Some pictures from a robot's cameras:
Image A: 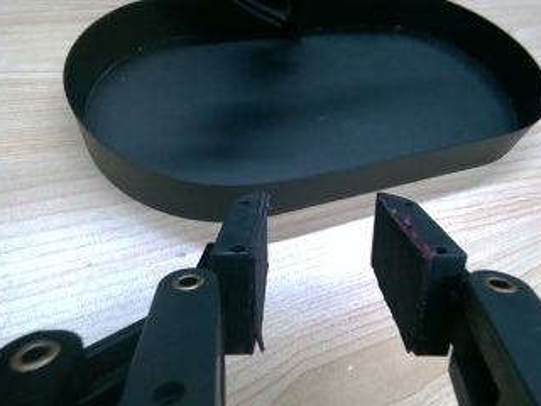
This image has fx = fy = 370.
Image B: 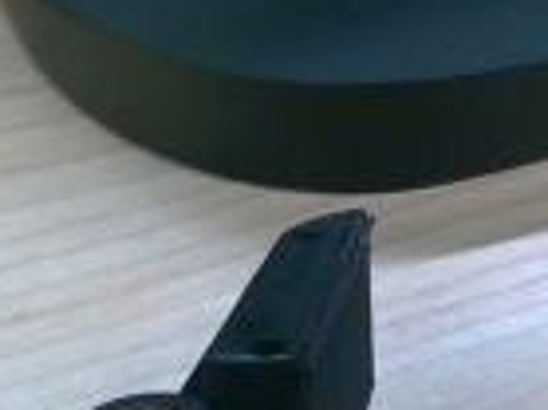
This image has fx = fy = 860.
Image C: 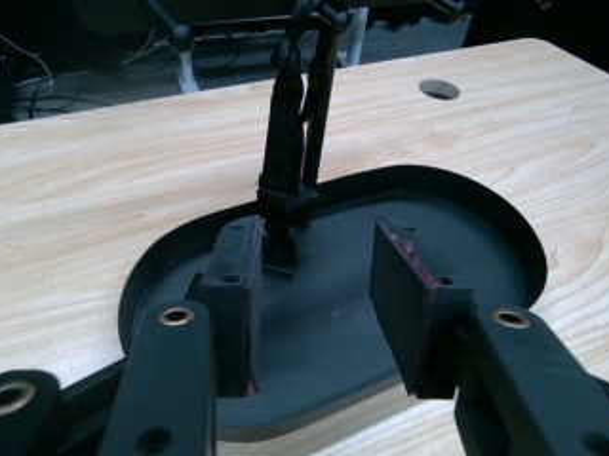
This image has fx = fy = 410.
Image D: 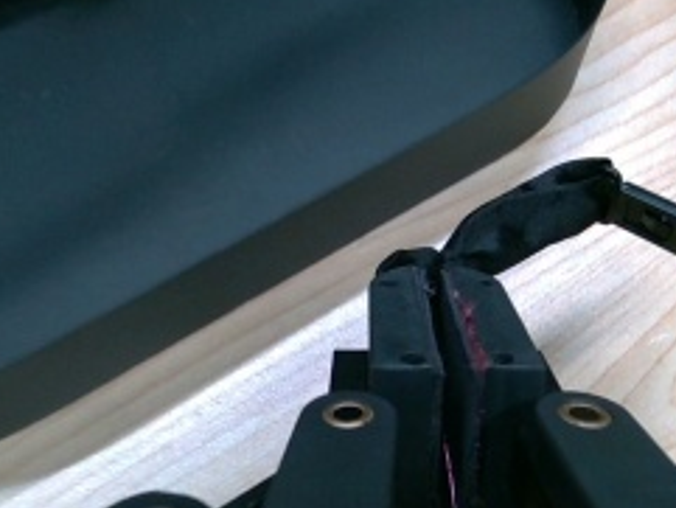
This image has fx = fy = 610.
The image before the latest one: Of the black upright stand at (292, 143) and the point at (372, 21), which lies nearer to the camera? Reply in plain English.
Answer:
Closer: the black upright stand at (292, 143)
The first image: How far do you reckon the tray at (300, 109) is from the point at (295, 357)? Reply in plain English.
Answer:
Around 0.145m.
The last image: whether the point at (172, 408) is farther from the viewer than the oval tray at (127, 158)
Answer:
nope
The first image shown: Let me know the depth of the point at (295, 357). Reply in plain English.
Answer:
Depth: 0.147m.
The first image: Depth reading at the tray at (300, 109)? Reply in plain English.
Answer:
Depth: 0.227m.
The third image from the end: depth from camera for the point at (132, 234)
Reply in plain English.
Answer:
About 0.156m from the camera.
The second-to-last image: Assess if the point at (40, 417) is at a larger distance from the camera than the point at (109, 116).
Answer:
nope
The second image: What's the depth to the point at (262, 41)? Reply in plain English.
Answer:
It's roughly 0.175m from the lens.
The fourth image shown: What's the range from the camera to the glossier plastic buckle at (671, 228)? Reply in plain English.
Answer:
Roughly 0.127m.
